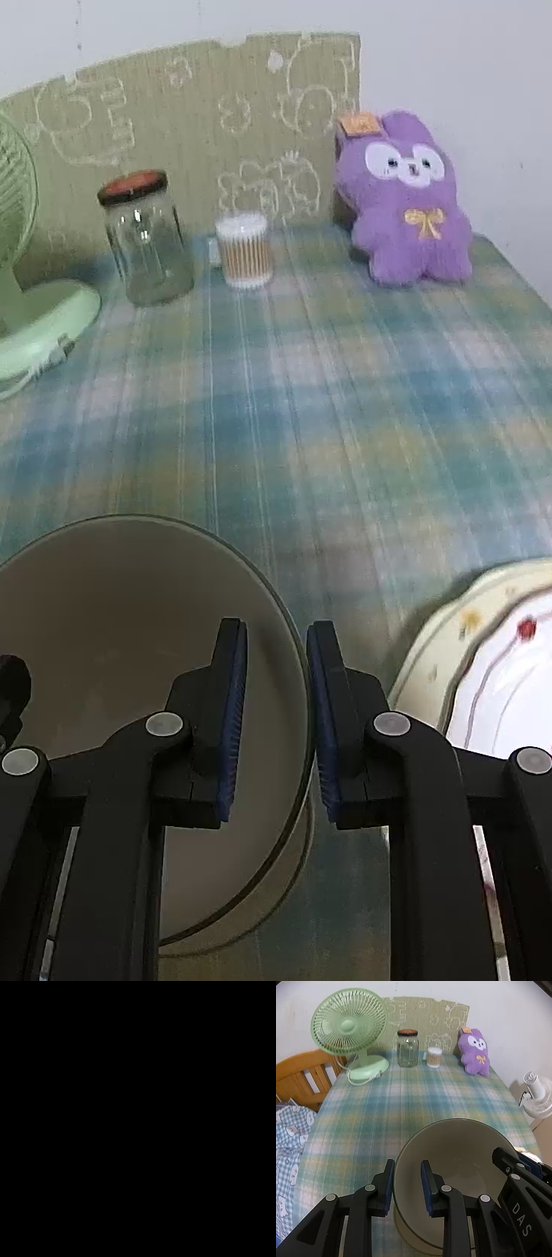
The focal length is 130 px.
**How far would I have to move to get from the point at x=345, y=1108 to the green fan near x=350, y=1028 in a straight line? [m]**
0.224

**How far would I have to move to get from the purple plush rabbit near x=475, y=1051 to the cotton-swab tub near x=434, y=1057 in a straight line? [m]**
0.169

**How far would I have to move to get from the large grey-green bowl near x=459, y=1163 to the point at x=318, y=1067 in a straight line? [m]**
0.724

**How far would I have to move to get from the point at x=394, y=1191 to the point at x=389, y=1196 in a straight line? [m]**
0.013

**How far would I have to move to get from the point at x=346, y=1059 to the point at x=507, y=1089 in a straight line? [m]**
0.742

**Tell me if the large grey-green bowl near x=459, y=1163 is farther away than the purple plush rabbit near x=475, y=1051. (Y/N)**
N

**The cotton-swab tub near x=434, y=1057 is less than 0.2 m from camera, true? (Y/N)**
N

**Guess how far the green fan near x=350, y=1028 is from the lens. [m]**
0.239

